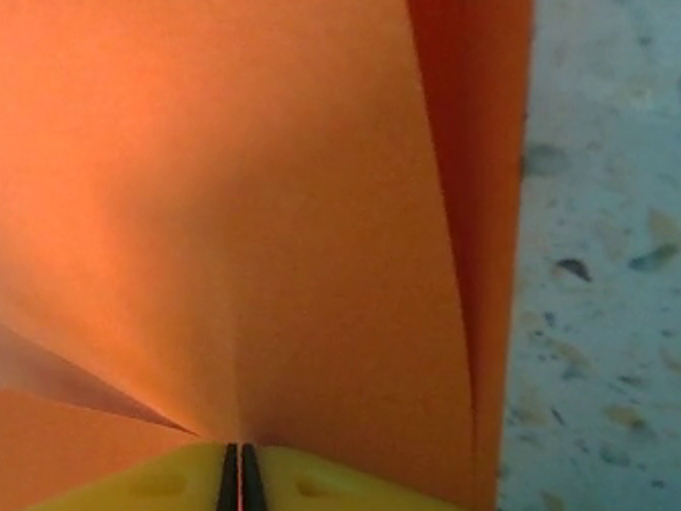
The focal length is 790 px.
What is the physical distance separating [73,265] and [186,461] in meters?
0.04

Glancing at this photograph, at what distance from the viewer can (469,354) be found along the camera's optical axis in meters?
0.07

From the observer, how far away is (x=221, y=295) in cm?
8.6

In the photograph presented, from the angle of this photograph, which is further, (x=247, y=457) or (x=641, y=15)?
(x=247, y=457)

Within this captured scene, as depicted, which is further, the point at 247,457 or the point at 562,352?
the point at 247,457

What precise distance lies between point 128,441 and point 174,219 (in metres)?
0.04

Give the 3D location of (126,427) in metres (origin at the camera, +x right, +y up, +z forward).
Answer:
(-0.030, -0.024, 0.110)

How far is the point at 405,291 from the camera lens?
69 millimetres

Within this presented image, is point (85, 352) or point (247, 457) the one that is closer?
point (247, 457)

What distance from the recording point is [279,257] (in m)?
0.08

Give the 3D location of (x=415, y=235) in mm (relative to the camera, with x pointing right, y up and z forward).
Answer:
(6, 2, 66)

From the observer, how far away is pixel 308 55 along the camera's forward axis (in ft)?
0.21

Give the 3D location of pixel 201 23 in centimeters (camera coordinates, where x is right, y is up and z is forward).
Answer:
(-1.3, 2.2, 7.1)

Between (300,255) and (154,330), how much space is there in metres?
0.03

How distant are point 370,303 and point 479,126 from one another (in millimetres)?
20

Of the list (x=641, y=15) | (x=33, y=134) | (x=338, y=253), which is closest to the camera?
(x=641, y=15)

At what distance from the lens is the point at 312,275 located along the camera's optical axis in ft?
0.25

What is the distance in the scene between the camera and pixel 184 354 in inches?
3.72

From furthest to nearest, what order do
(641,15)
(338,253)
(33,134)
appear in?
(33,134) → (338,253) → (641,15)

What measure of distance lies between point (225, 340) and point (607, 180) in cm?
4.7

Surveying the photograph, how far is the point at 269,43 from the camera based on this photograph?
67 mm

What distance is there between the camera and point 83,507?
2.83 inches
